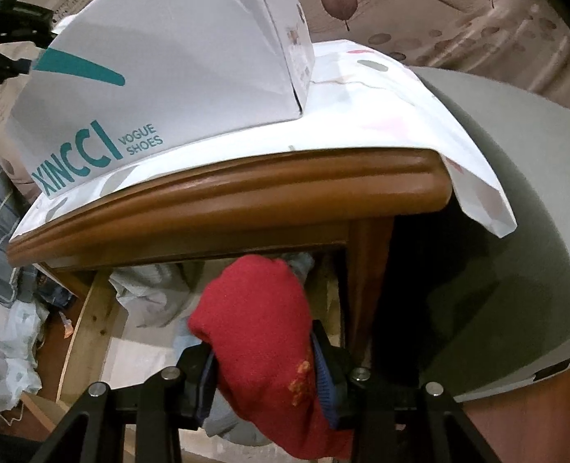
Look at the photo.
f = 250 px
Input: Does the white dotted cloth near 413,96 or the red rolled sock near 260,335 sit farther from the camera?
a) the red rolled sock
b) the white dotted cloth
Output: b)
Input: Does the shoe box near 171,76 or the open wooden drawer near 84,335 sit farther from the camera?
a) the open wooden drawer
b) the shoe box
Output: a)
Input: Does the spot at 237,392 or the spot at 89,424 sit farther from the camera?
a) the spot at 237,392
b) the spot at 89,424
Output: a)
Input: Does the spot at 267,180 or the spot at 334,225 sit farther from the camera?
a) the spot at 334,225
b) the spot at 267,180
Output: a)
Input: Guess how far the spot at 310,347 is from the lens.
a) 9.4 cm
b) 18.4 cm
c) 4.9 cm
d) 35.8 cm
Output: a)
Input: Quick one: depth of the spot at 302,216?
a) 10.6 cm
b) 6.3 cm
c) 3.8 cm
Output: a)
